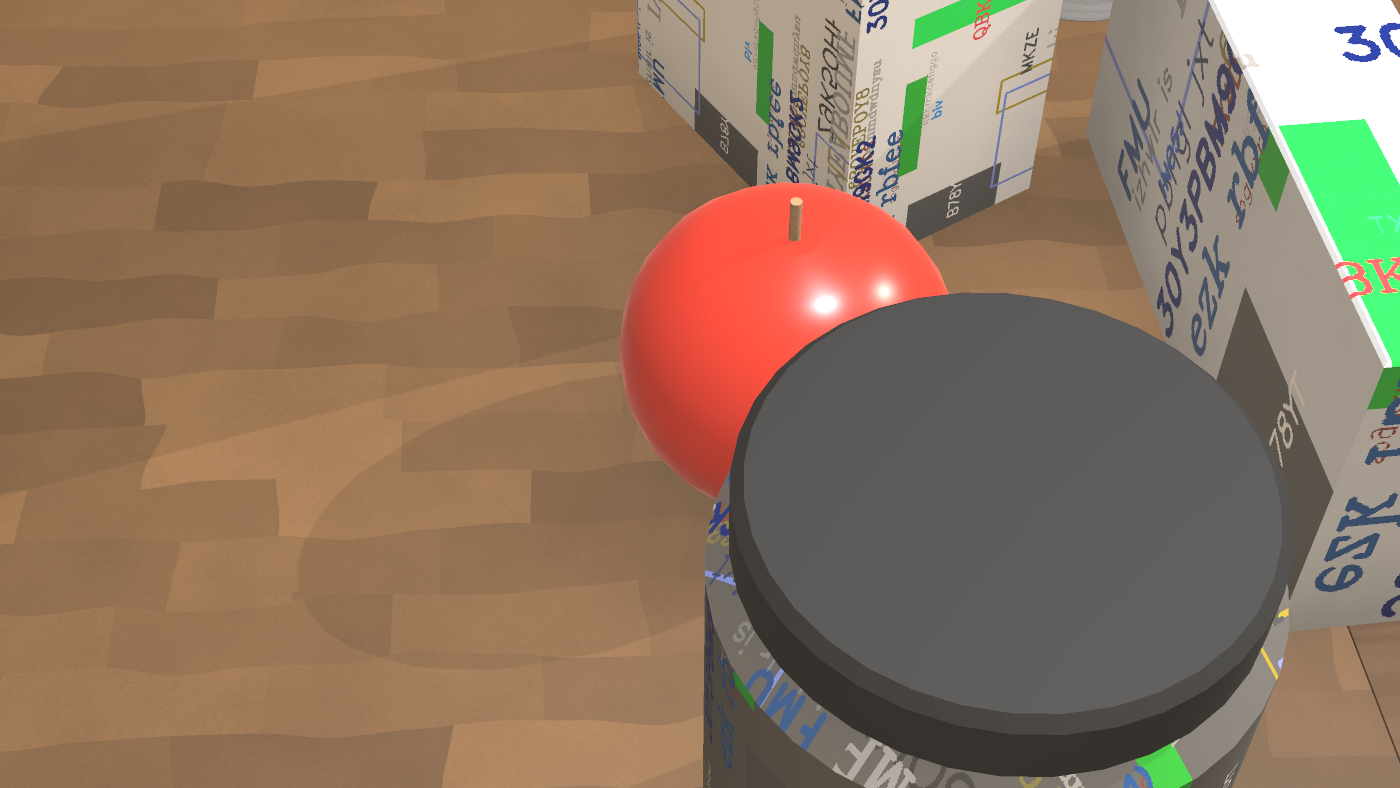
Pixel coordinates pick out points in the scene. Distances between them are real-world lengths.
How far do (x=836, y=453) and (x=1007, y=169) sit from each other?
231mm

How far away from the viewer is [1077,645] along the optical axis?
26.2 centimetres

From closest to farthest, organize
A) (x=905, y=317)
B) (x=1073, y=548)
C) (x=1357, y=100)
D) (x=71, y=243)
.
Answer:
(x=1073, y=548) → (x=905, y=317) → (x=1357, y=100) → (x=71, y=243)

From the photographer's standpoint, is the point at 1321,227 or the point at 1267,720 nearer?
the point at 1321,227

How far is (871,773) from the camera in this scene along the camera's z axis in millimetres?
270

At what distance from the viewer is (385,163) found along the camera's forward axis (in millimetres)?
515

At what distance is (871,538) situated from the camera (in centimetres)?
27.4

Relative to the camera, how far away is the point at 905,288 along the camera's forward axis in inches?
15.72

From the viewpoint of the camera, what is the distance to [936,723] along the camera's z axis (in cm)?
25.8

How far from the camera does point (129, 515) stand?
17.19 inches

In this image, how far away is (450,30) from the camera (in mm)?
553

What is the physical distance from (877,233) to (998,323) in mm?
106

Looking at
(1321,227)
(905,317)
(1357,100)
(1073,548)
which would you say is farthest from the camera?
(1357,100)

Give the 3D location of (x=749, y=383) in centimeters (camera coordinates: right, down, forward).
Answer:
(1.0, -0.2, 39.0)

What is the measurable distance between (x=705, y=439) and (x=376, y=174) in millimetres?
159

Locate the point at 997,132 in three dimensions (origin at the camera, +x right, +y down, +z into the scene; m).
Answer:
(0.075, -0.066, 0.484)

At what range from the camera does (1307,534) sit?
0.393 metres

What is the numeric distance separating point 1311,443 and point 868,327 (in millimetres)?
130

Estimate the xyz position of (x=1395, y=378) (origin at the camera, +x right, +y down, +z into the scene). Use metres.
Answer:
(0.128, -0.003, 0.353)

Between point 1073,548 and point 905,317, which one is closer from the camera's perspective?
point 1073,548

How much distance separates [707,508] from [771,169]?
0.102m

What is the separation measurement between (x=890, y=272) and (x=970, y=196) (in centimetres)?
10.4
